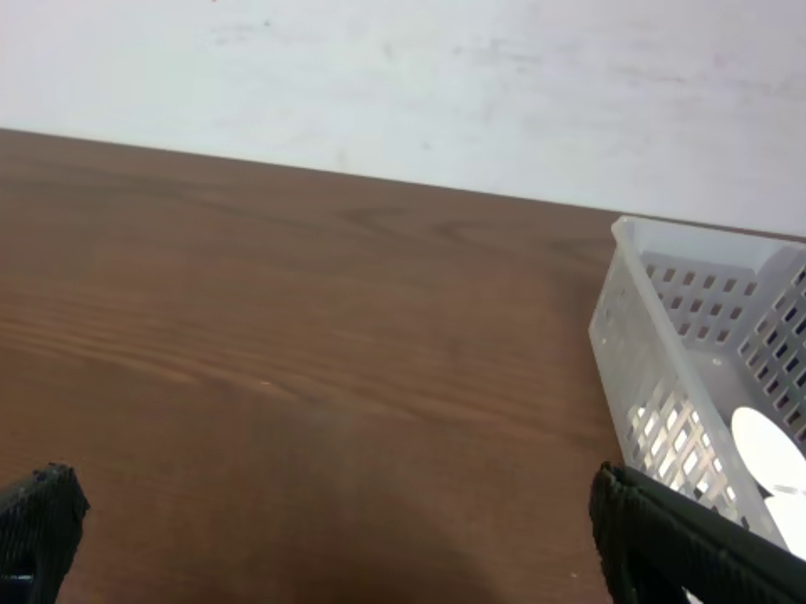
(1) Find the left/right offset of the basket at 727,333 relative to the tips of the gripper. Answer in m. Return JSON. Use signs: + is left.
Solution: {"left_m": -0.285}
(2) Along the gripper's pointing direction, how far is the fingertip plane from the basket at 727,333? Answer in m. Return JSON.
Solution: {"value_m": 0.269}
